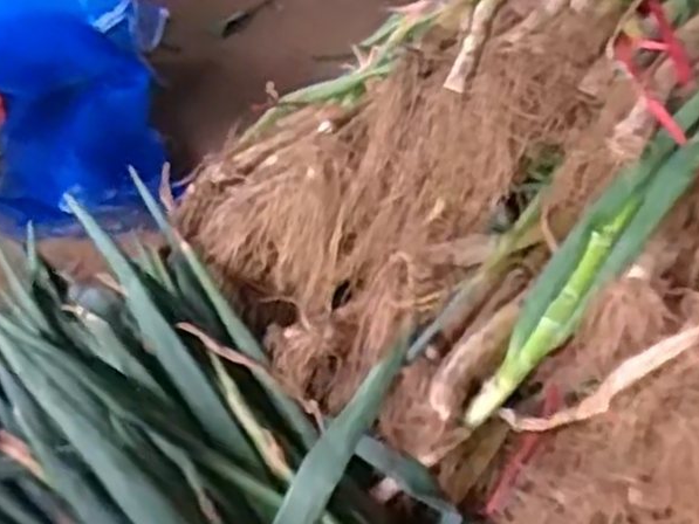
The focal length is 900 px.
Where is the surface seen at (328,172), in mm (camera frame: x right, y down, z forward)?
(-21, -89, 888)

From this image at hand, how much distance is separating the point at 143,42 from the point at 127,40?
32 mm

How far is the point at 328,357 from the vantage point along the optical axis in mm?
819

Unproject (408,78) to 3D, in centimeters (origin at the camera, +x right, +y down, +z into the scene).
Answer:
(5.7, -17.8, 87.5)

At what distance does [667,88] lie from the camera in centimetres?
79.5

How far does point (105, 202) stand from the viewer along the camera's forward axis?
4.008 feet

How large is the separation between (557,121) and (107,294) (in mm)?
461

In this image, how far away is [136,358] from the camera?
825 mm

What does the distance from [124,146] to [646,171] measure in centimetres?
79.7

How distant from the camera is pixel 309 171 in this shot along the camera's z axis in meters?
0.898

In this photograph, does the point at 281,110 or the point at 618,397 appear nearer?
the point at 618,397

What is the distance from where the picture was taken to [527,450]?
2.571 ft

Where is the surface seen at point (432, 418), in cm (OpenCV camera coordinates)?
(6.8, 12.9, 74.1)

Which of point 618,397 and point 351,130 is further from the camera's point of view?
point 351,130

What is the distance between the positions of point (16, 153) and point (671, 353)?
0.902m

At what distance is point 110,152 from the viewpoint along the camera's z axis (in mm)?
1269

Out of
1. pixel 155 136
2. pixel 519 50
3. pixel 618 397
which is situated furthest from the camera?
pixel 155 136

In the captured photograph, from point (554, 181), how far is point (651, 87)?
118 mm

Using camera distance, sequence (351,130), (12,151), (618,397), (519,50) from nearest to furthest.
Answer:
(618,397) → (519,50) → (351,130) → (12,151)

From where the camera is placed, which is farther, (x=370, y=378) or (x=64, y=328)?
(x=64, y=328)

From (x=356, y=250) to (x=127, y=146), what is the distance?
0.530m

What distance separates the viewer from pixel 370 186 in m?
0.888

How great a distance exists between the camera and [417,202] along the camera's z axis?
87.9 centimetres
